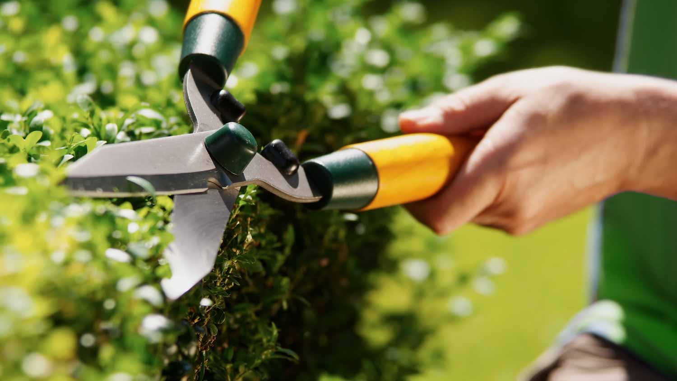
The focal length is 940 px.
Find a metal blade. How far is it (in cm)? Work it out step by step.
Position in the image: (146, 165)
Edges: (66, 177), (212, 161)
Size in pixels = sqrt((212 - 66)^2 + (177 - 161)^2) = 147 px
Real size: about 8.0 cm
Depth = focal length * real size / size in pixels = 940 * 8.0 / 147 = 51.2 cm
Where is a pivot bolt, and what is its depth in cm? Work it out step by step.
Position in the image: (232, 147)
Edges: (215, 132), (249, 162)
Size in pixels = sqrt((249 - 215)^2 + (162 - 132)^2) = 45 px
Real size: about 2.6 cm
Depth = focal length * real size / size in pixels = 940 * 2.6 / 45 = 54.3 cm
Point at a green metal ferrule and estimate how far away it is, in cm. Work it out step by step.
Position in the image: (343, 179)
Edges: (308, 175), (377, 183)
Size in pixels = sqrt((377 - 308)^2 + (183 - 175)^2) = 69 px
Real size: about 4.5 cm
Depth = focal length * real size / size in pixels = 940 * 4.5 / 69 = 61.3 cm
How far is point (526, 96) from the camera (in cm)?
67.6
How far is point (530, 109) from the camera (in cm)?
67.0
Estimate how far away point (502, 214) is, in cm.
70.7
